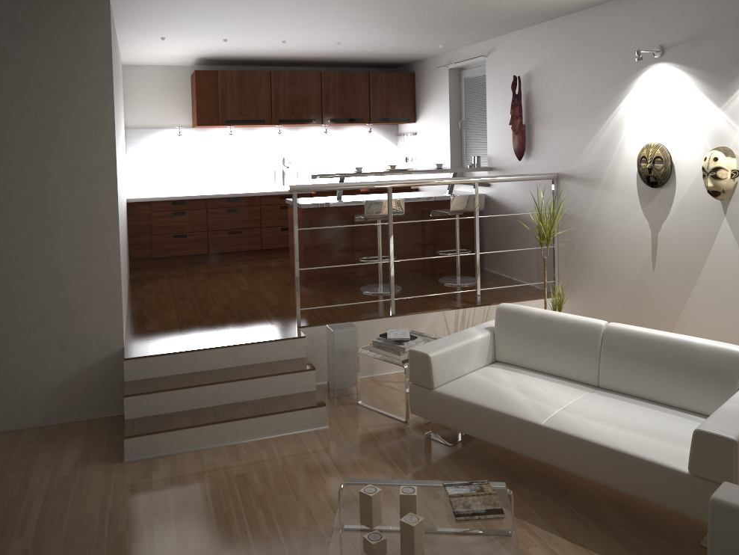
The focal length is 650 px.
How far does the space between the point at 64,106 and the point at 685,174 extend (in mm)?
4080

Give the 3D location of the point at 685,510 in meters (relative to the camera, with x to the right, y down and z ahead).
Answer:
(1.33, 0.96, 2.96)

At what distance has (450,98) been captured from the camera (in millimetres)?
7221

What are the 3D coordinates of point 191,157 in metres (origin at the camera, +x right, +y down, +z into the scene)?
(-2.18, -1.46, 7.90)

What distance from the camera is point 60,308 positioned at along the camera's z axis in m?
4.39

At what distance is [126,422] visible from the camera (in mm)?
4135

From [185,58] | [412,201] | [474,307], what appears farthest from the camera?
[185,58]

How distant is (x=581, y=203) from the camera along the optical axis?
17.3 feet

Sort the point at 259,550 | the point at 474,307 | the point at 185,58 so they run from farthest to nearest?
1. the point at 185,58
2. the point at 474,307
3. the point at 259,550

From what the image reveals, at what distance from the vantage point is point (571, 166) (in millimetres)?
5308

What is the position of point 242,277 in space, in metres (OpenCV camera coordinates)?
(-1.31, -0.01, 6.82)

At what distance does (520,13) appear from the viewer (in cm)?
499

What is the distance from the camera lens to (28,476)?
3.85 metres

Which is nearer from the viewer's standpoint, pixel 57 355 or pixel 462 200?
pixel 57 355

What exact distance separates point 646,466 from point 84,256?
3.51 meters

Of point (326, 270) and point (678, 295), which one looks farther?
point (326, 270)

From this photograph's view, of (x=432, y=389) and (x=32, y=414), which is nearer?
(x=432, y=389)

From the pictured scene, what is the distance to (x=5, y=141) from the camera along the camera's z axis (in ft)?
13.4

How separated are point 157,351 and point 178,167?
3.95 m

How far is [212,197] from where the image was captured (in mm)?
7440

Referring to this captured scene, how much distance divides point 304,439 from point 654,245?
2685 mm

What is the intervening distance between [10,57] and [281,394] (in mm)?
2784

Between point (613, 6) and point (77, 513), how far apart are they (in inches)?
183
